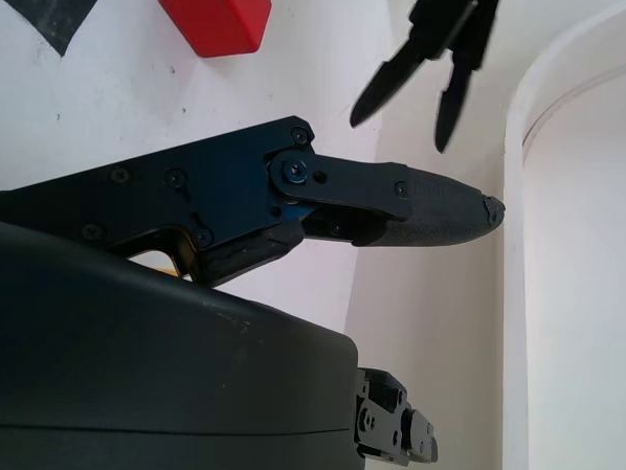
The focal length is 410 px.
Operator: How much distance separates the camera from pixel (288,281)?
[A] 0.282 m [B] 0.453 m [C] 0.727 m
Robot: [B] 0.453 m
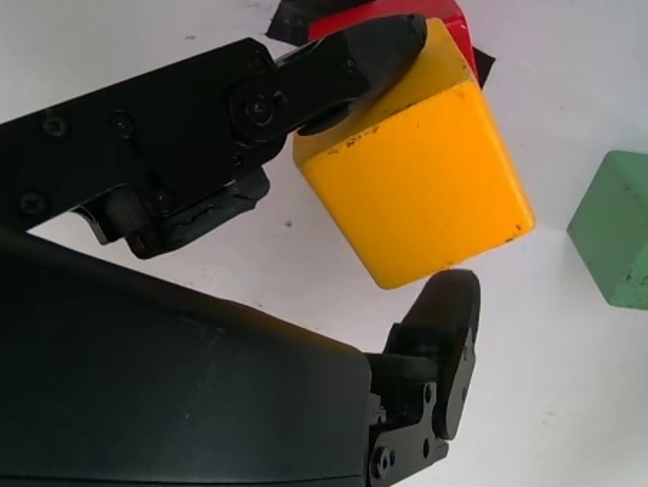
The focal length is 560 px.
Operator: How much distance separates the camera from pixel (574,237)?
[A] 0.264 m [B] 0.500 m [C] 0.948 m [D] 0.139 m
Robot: [A] 0.264 m
